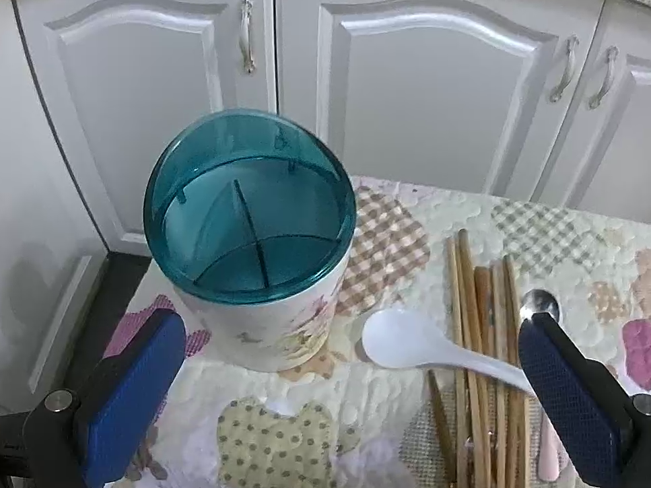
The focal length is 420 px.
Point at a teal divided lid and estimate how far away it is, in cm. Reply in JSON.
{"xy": [250, 207], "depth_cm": 27.4}
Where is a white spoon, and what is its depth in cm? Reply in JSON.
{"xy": [399, 338], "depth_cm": 30.3}
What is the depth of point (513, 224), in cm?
39.6
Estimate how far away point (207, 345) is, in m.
0.288
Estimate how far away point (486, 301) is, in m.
0.324
